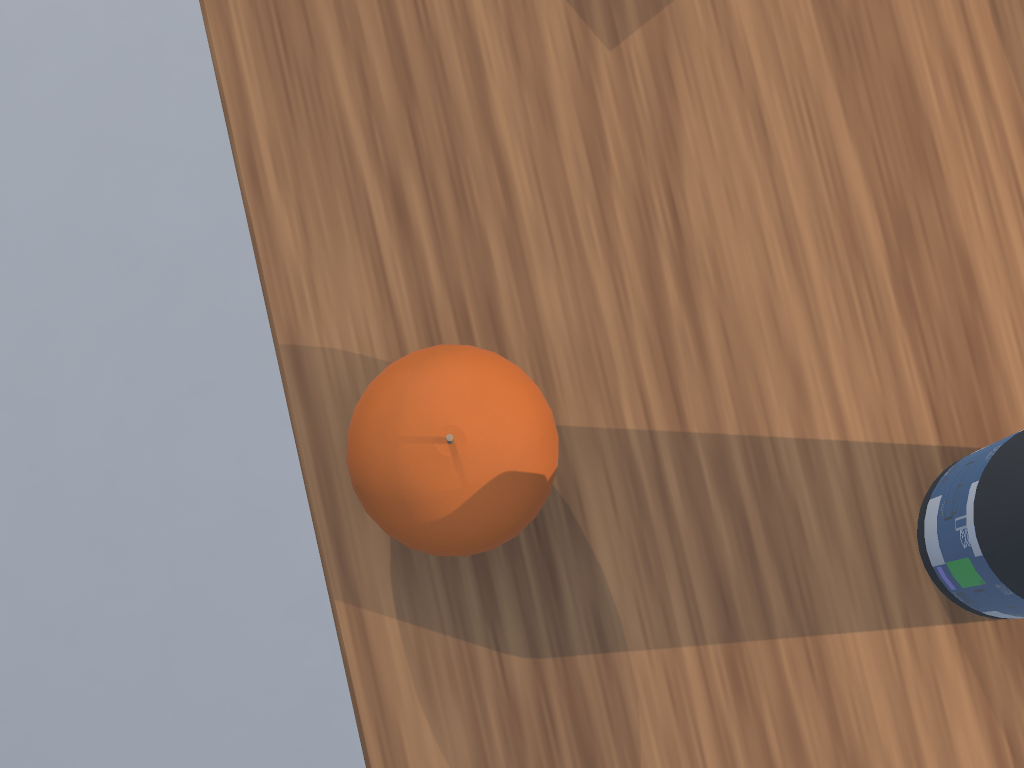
For this photo, is the spot at (281, 414) or the spot at (954, 561) closer to the camera? -> The spot at (954, 561).
Compute the depth of the spot at (86, 97) in camera coordinates. -> Roughly 1.8 meters.
How far is the spot at (310, 572) from where the picture was taken? -> Roughly 1.8 meters.
Range to the spot at (279, 422)? -> Roughly 1.8 meters.
What distance is the spot at (26, 725) from the camera at? -> Roughly 1.7 meters.
How far back from the lens is the spot at (1010, 520)? -> Roughly 0.7 meters.
